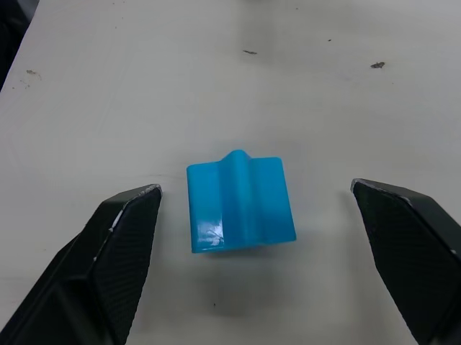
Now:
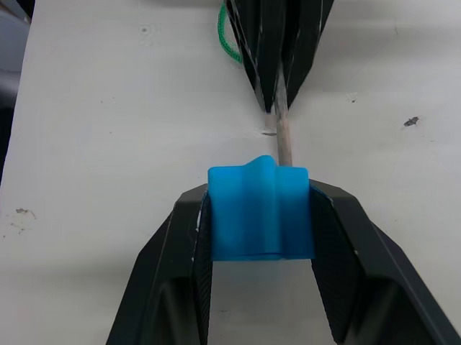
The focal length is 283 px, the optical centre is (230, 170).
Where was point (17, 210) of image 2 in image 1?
[27, 71]
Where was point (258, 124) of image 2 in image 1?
[243, 44]
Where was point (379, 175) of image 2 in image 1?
[339, 101]
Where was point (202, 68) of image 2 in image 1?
out of view
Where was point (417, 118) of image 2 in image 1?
[383, 63]
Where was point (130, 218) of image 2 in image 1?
[118, 93]
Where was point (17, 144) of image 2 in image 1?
[39, 23]
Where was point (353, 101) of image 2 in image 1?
[329, 40]
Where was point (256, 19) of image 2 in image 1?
moved
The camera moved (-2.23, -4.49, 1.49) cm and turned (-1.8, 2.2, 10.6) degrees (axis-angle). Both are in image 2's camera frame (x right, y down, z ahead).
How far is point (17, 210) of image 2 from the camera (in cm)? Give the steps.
Same point in image 1: (27, 71)
Lens distortion: small
With the camera's turn undone = (27, 71) rotated by (1.8, -2.2, -10.6) degrees = (-8, 100)
Shift in y = 100 - 210 = -110 px
Pixels from centre = 100 - 170 = -70 px
Depth = (focal length * move down - pixels from centre * move ahead) / shift = (283 * (-4.49) - (-70) * 1.49) / (-110) = (-1270.67 - (-104.3)) / (-110) = -1166.37 / (-110) = 10.6 cm
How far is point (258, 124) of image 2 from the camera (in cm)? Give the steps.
Same point in image 1: (243, 44)
Lens distortion: small
With the camera's turn undone = (243, 44) rotated by (1.8, -2.2, -10.6) degrees = (208, 34)
Shift in y = 34 - 124 = -90 px
Pixels from centre = 34 - 170 = -136 px
Depth = (focal length * move down - pixels from centre * move ahead) / shift = (283 * (-4.49) - (-136) * 1.49) / (-90) = (-1270.67 - (-202.64)) / (-90) = -1068.03 / (-90) = 11.9 cm
